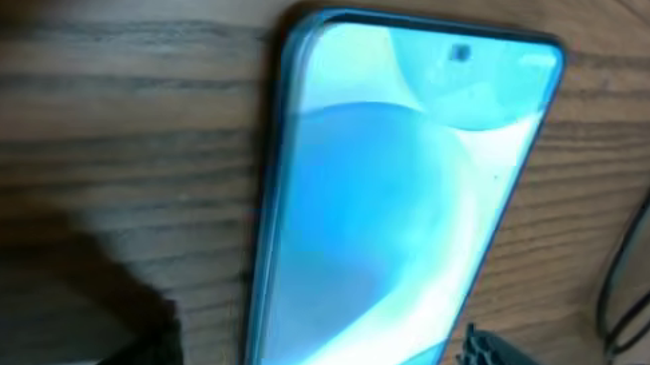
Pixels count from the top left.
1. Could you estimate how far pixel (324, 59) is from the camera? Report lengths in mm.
73 mm.
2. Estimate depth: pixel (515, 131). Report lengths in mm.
109 mm.
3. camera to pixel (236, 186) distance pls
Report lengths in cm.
8.6 cm.
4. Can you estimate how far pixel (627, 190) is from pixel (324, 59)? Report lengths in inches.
7.2 in.
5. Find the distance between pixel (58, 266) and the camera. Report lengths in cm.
7.5 cm.
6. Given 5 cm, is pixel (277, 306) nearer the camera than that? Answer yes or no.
No.
